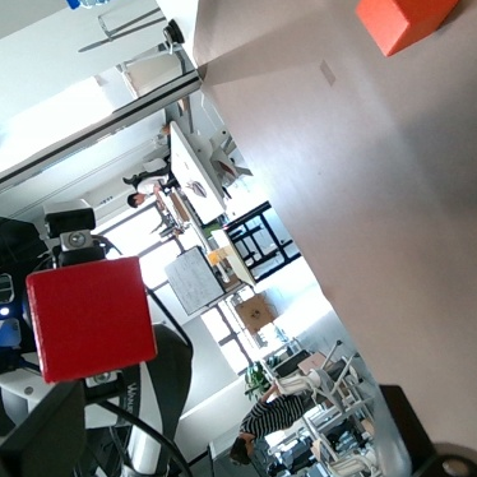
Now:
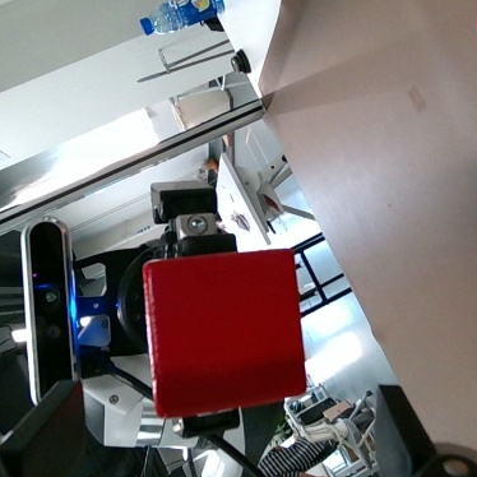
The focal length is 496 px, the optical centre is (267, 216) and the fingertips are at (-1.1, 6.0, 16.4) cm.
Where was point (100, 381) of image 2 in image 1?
[14, 376]
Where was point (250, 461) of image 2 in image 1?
[159, 430]
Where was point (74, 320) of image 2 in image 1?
out of view
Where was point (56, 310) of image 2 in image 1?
out of view
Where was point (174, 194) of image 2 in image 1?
[58, 215]
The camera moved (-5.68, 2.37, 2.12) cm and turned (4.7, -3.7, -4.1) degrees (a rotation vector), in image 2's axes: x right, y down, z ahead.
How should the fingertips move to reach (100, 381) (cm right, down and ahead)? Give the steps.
Match in image 1: (14, 376)
Lens distortion: small
Corrected for the turn = (14, 376) rotated by (-4.7, 3.7, 4.1) degrees = (35, 399)
Disparity in x = 35 - 100 = -65 px
Pixels from centre = 35 - 267 = -232 px
Depth = (focal length * move right - pixels from centre * move ahead) / disparity = (496 * (-5.68) - (-232) * 2.12) / (-65) = (-2817.28 - (-491.84)) / (-65) = -2325.44 / (-65) = 35.8 cm
Right of the camera: about -12.2 cm
Down from the camera: about 12.1 cm
From the fingertips = (right, down, depth) - fingertips = (-12.2, 12.1, 35.8) - (-1.1, 6.0, 16.4) = (-11.1, 6.1, 19.4) cm
Between the fingers? no
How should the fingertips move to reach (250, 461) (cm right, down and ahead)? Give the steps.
Match in image 1: (159, 430)
Lens distortion: small
Corrected for the turn = (159, 430) rotated by (-4.7, 3.7, 4.1) degrees = (172, 469)
Disparity in x = 172 - 250 = -78 px
Pixels from centre = 172 - 267 = -95 px
Depth = (focal length * move right - pixels from centre * move ahead) / disparity = (496 * (-5.68) - (-95) * 2.12) / (-78) = (-2817.28 - (-201.4)) / (-78) = -2615.88 / (-78) = 33.5 cm
Right of the camera = (x - centre x) * depth / focal length = (250 - 267) * 33.5 / 496 = -1.1 cm
Down from the camera = (y - centre y) * depth / focal length = (461 - 216) * 33.5 / 496 = 16.5 cm
From the fingertips = (right, down, depth) - fingertips = (-1.1, 16.5, 33.5) - (-1.1, 6.0, 16.4) = (0.0, 10.5, 17.1) cm
Between the fingers? no
